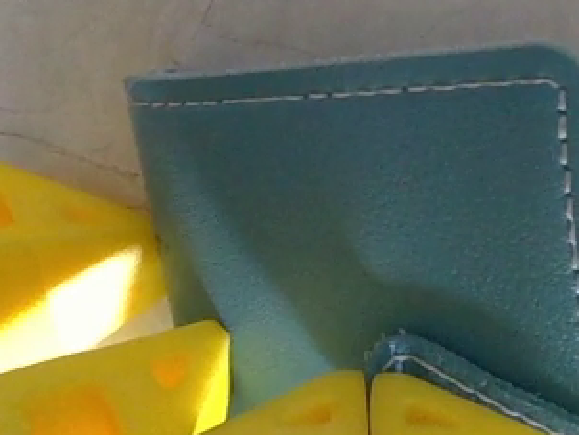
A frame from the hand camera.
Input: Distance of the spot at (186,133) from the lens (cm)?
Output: 10.1
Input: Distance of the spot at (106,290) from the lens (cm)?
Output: 11.6
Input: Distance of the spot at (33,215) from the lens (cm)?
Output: 11.5
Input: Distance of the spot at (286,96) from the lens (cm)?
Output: 9.1
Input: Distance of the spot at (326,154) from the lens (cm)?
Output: 9.1
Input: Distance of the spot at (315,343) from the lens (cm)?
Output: 10.3
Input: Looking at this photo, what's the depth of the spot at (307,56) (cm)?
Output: 10.0
